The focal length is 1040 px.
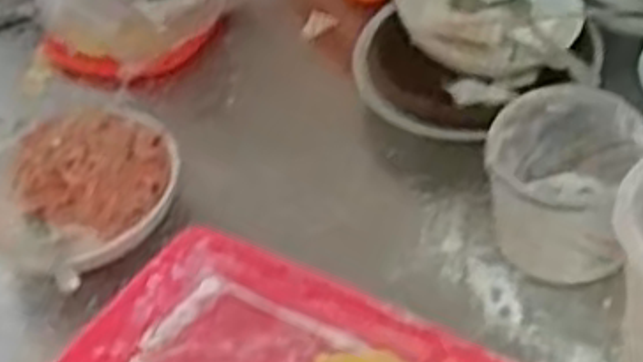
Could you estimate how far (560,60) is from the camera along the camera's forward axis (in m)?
0.847

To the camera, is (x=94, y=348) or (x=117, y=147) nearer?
(x=94, y=348)

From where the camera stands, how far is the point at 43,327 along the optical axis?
87.3 cm

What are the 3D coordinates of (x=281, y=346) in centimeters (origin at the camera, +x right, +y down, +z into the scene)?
(-2.8, 12.2, 79.4)

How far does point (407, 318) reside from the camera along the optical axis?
73.8cm

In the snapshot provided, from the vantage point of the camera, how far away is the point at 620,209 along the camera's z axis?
2.031 feet

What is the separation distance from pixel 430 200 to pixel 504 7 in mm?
204

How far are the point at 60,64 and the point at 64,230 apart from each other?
0.232 meters

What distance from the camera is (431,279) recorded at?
82.7cm

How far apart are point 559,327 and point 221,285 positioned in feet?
0.863

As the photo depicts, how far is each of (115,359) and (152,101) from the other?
300 mm

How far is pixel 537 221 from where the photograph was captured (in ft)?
2.691

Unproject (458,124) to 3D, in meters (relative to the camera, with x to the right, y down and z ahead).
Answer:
(0.120, -0.049, 0.904)

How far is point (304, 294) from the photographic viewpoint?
2.570 feet

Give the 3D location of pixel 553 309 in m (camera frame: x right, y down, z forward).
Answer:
(0.178, 0.100, 0.794)

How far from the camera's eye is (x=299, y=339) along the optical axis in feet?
2.597

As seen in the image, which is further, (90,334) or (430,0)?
(430,0)

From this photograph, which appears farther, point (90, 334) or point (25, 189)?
point (25, 189)

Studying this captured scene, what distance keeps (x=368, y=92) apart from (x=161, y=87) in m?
0.210

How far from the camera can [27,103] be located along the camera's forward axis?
42.29 inches

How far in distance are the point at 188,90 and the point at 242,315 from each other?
294 mm
